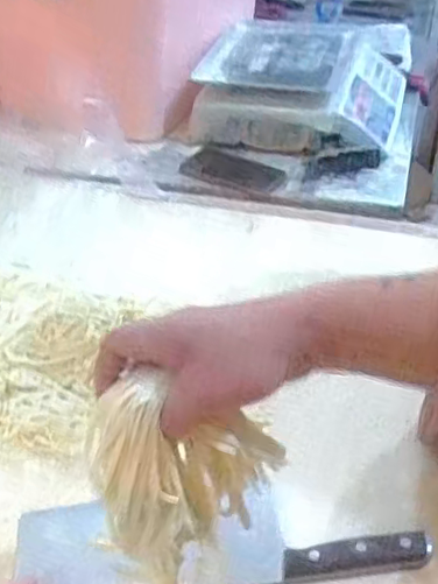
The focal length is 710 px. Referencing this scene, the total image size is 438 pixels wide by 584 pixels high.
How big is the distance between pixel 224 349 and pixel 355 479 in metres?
0.38

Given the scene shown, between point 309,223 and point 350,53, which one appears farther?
point 350,53

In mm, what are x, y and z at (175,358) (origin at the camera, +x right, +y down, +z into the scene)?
(-24, 36, 382)

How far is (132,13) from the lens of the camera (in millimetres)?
1238

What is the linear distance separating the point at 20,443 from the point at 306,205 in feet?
2.12

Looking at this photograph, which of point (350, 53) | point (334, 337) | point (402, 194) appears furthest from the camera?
point (350, 53)

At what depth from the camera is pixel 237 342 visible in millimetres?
370

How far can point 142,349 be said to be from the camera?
393 millimetres

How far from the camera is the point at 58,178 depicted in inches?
47.38

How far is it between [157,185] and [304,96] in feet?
1.04

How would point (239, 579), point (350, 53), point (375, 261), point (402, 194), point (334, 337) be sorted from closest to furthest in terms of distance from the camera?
point (334, 337), point (239, 579), point (375, 261), point (402, 194), point (350, 53)

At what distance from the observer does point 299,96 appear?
1.30m

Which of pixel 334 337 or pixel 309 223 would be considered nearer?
pixel 334 337

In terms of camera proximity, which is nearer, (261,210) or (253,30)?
(261,210)

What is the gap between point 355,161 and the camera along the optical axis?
1.26 m

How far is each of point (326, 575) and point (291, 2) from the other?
211.6 centimetres

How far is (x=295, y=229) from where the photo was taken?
1061 millimetres

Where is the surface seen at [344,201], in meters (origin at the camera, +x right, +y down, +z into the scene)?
(0.202, -0.143, 1.177)

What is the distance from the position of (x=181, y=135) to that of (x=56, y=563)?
899 mm

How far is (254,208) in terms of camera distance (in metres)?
1.14

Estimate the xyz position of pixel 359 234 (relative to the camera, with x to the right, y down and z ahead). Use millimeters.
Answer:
(206, -81, 1067)

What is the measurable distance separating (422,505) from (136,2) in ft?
3.04

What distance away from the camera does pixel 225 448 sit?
0.40 metres
